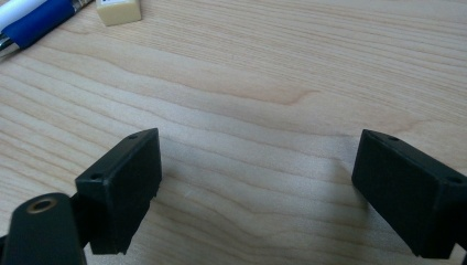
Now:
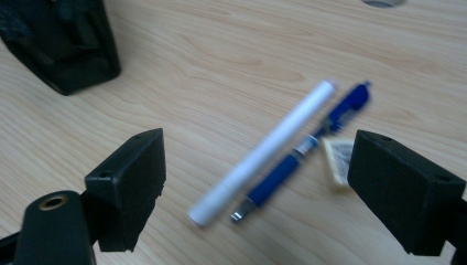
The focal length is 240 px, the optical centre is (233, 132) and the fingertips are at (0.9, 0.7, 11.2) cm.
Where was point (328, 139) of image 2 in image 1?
out of view
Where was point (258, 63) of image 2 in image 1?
out of view
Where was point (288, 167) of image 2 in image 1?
[59, 9]
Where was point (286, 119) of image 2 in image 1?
out of view
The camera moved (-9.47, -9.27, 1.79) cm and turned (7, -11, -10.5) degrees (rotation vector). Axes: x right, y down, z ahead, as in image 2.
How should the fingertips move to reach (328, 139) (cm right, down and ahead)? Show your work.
Same point in image 1: out of view, so can't triangulate
Estimated depth ≈ 15.4 cm
Right of the camera = (x - centre x) * depth / focal length = (328 - 233) * 15.4 / 240 = 6.1 cm
Down from the camera = (y - centre y) * depth / focal length = (139 - 132) * 15.4 / 240 = 0.4 cm
From the fingertips = (right, down, depth) - fingertips = (6.1, 0.4, 15.4) - (0.9, 0.7, 11.2) = (5.2, -0.3, 4.2) cm
Between the fingers? no
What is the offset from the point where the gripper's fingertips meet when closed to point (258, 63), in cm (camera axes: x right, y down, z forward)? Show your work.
Same point in image 1: out of view, so can't triangulate
Estimated depth ≈ 22.0 cm
Right of the camera = (x - centre x) * depth / focal length = (258 - 233) * 22.0 / 240 = 2.3 cm
Down from the camera = (y - centre y) * depth / focal length = (63 - 132) * 22.0 / 240 = -6.3 cm
From the fingertips = (right, down, depth) - fingertips = (2.3, -6.3, 22.0) - (0.9, 0.7, 11.2) = (1.4, -7.0, 10.8) cm
Between the fingers? no
